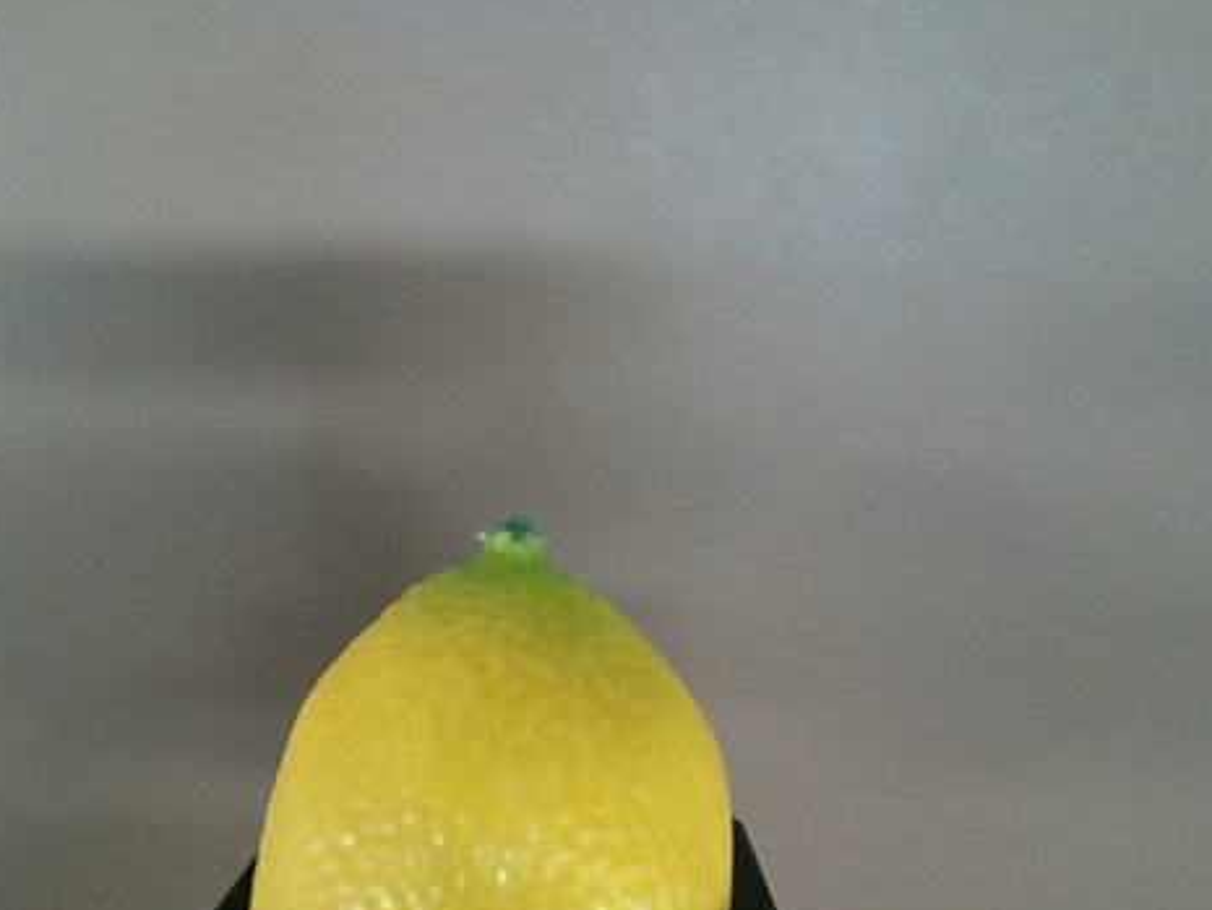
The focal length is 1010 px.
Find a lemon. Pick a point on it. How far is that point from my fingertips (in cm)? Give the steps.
Where the fingertips would meet: at (508, 861), depth ≈ 16.4 cm
Lemon: at (491, 900), depth ≈ 10.3 cm
Forward = object depth − fingertip depth = 10.3 − 16.4 = -6.1 cm
Right of the fingertips ≈ 0.2 cm
Down from the fingertips ≈ -1.8 cm
Total distance = √(forward² + right² + down²) = √((-6.1)² + 0.2² + (-1.8)²) = 6.4 cm
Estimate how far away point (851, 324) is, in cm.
24.6
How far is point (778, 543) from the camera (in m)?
0.261
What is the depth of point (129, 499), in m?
0.260
